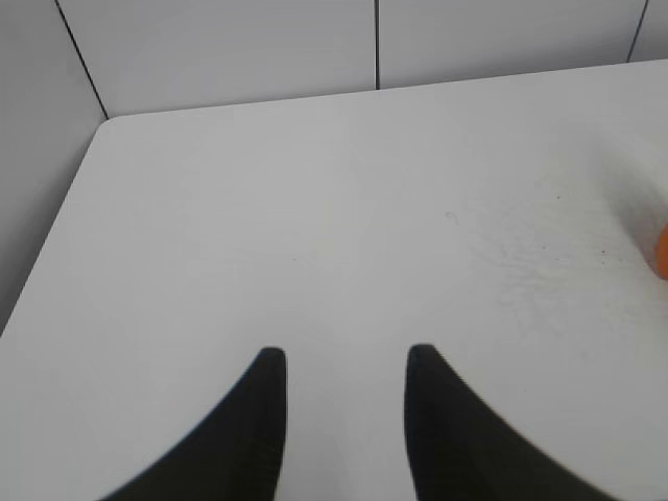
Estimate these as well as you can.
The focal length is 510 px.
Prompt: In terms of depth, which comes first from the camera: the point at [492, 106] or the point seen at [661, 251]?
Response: the point seen at [661, 251]

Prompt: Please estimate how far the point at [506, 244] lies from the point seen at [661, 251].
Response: approx. 0.130 m

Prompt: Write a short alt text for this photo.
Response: Gripper over a mostly bare white table

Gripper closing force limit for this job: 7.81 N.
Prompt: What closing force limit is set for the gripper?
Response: 7.81 N

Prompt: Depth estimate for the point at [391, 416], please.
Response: approx. 0.380 m

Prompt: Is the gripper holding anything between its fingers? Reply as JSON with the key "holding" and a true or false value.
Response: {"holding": false}

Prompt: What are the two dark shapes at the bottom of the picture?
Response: The gripper's fingers

